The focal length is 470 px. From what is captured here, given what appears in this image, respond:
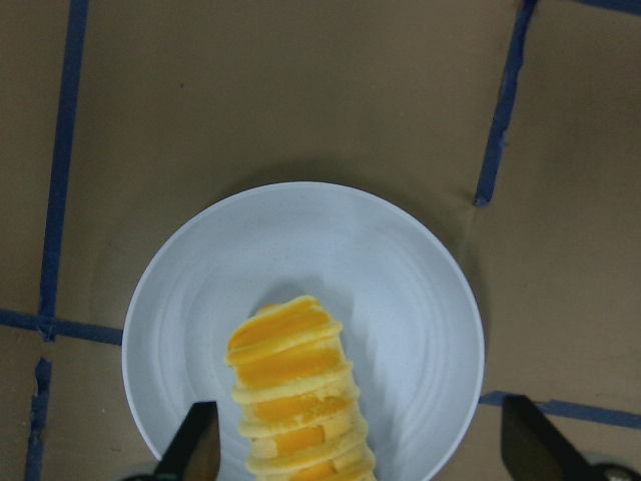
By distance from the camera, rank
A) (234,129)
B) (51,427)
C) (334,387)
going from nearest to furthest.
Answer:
(334,387), (234,129), (51,427)

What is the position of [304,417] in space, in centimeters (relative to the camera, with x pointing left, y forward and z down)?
(0.9, 23.3, 8.8)

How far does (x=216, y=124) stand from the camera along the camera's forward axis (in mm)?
264

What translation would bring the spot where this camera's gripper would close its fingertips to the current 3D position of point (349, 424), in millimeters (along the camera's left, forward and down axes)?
(-2, 81, 38)

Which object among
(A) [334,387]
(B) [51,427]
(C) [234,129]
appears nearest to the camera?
(A) [334,387]

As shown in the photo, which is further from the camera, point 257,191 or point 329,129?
point 329,129

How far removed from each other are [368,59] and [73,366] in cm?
25.1

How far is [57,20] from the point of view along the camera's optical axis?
0.256 metres

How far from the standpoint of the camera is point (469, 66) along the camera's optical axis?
0.853 feet

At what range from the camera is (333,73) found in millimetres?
260

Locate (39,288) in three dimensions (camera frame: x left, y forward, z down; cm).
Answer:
(16.8, 27.6, 2.8)

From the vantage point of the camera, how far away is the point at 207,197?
10.63 inches

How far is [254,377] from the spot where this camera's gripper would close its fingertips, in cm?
9.3

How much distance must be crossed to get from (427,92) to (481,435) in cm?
21.0

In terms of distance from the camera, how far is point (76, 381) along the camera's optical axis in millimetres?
284

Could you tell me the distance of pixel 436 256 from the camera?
253 mm

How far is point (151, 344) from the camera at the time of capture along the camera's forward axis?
0.265m

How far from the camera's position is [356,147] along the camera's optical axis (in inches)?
10.48

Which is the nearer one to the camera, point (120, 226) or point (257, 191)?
point (257, 191)

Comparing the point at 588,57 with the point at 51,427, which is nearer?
the point at 588,57

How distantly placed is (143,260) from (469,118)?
205 mm

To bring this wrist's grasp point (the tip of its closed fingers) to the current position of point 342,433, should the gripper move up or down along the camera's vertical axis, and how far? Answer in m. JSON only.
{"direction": "down", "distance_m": 0.041}

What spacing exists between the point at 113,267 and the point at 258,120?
121 millimetres

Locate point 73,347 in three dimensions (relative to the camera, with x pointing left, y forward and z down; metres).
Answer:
(0.150, 0.281, 0.064)

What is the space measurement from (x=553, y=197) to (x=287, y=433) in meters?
0.197

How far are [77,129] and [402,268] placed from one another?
7.92 inches

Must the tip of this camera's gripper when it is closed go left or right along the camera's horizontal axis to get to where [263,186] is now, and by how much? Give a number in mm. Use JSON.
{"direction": "left", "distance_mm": 42}
